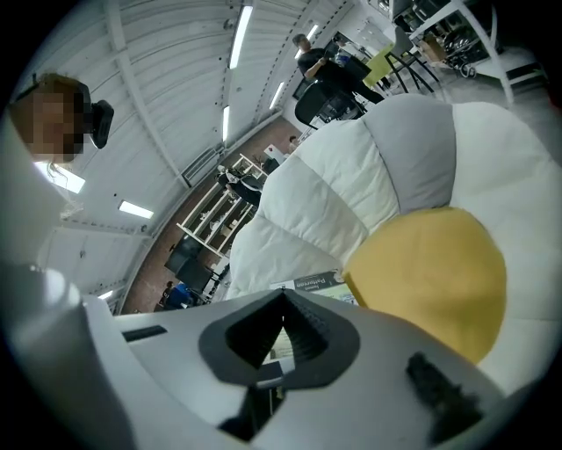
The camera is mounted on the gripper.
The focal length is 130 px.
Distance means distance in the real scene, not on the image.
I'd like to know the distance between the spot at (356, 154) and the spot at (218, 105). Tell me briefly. Around 15.3 feet.
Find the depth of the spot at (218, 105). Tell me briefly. Depth: 9.7 feet.
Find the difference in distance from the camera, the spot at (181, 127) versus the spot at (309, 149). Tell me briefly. By about 6.6 feet.
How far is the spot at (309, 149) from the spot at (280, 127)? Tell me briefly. Around 21.3 feet.
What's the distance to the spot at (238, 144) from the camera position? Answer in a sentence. The spot at (238, 144) sits about 16.0 feet away.
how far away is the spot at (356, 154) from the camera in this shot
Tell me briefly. Maybe 1.2 feet.
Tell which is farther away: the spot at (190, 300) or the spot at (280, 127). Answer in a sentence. It's the spot at (280, 127).
